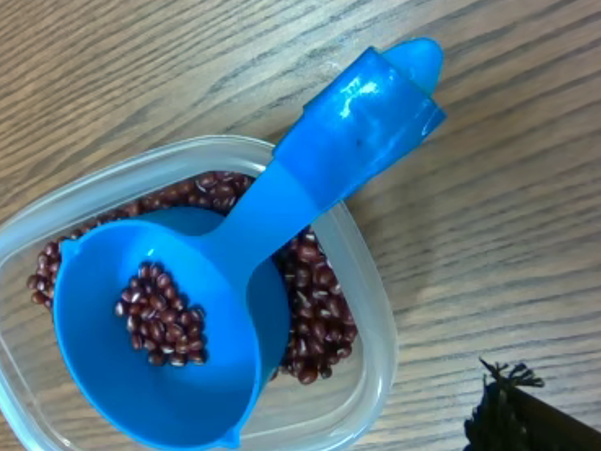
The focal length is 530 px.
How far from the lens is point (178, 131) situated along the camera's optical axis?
9.21 inches

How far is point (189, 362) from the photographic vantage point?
0.724 ft

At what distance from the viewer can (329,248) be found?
6.38 inches

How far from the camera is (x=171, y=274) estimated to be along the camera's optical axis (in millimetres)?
215

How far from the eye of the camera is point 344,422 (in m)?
0.181

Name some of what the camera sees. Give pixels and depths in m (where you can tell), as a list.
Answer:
- clear tub [367, 396]
- blue scoop [96, 363]: 0.204 m

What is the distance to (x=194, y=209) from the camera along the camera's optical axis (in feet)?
0.604

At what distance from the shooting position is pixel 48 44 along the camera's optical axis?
9.08 inches

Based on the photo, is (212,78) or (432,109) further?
(212,78)

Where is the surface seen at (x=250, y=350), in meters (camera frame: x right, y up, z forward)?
(-0.020, -0.049, 0.207)

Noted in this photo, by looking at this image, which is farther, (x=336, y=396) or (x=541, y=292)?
(x=541, y=292)

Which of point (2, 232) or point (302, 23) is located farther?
point (302, 23)

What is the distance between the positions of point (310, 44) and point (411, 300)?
11.7cm

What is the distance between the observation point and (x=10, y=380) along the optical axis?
0.204 metres

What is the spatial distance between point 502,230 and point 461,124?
46 mm

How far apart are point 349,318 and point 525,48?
118 millimetres

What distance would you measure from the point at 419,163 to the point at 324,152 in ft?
0.291

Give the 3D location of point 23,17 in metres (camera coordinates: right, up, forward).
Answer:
(-0.129, 0.098, 0.229)
